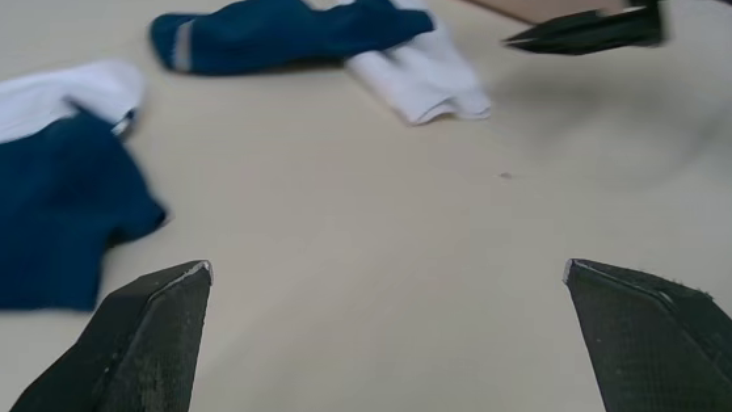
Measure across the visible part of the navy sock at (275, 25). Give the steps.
Real span ≈ 17.0 cm
Endpoints: (153, 44), (397, 8)
Span in pixels = √((397 − 153)² + (44 − 8)²) = 247 px
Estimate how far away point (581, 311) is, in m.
0.095
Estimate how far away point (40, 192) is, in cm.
21.0
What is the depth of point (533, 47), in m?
0.305
